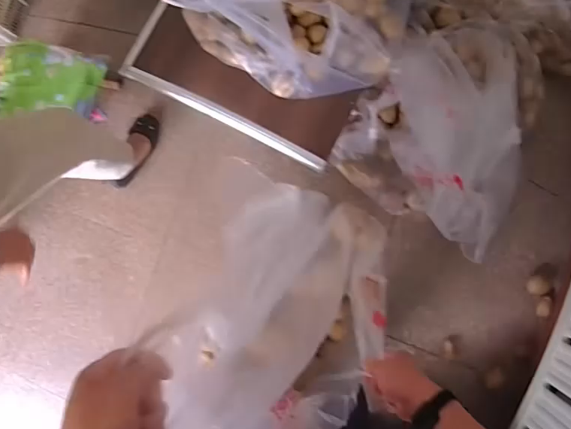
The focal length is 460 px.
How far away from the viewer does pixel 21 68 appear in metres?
1.113

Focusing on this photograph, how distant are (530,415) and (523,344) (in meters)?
0.316

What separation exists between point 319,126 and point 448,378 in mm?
908

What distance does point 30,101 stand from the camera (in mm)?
1091

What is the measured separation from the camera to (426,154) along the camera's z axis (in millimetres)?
1025

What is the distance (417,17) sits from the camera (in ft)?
4.249

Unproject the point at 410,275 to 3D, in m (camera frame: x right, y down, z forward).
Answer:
(0.394, 0.181, 1.396)

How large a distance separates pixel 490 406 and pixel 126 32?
5.588 feet

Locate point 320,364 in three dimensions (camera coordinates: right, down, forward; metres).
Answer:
(0.073, 0.279, 0.840)

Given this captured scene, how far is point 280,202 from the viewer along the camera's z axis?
0.713 m

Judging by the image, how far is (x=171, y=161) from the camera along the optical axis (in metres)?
1.372

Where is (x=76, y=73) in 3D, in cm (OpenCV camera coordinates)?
(-54.1, -38.9, 110.9)

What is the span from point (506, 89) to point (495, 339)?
789 mm

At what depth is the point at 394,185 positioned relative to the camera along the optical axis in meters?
1.318

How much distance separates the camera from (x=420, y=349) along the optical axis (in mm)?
1392

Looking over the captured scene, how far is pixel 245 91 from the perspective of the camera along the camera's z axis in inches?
43.13

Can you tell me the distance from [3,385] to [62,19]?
136.4cm
